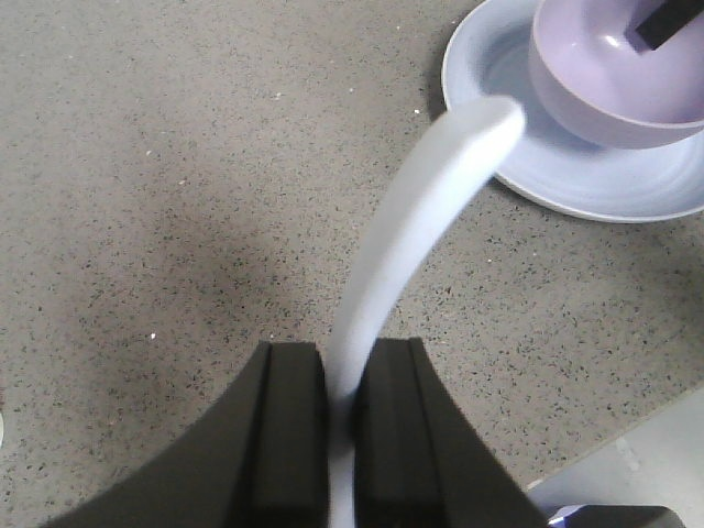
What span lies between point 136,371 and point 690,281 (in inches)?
14.04

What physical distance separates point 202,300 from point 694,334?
311mm

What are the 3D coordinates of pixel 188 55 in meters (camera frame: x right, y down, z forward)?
(-0.127, -0.159, 0.467)

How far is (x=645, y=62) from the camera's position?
1.266 feet

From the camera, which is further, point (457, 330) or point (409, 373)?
point (457, 330)

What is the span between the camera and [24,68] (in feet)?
1.54

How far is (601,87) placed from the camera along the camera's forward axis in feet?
1.28

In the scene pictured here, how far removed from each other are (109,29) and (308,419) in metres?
0.50

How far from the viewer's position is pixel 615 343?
337mm

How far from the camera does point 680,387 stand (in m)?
0.32

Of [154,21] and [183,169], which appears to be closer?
[183,169]

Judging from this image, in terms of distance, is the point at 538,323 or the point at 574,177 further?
the point at 574,177

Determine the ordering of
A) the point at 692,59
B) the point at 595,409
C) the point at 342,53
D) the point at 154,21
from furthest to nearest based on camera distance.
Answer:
the point at 154,21
the point at 342,53
the point at 692,59
the point at 595,409

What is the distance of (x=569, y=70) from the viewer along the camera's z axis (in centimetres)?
38.9

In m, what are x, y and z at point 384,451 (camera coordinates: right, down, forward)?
(0.007, 0.031, 0.079)

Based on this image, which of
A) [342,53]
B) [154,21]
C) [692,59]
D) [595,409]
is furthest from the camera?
[154,21]

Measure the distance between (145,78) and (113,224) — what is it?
0.14m

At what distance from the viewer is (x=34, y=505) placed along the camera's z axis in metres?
0.30

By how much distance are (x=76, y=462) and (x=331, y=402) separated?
274 millimetres

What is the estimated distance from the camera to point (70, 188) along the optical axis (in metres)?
0.41

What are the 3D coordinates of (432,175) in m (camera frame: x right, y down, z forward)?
(0.014, -0.009, 0.079)

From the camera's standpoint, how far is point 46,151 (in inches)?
16.67

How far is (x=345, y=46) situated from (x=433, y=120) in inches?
4.11
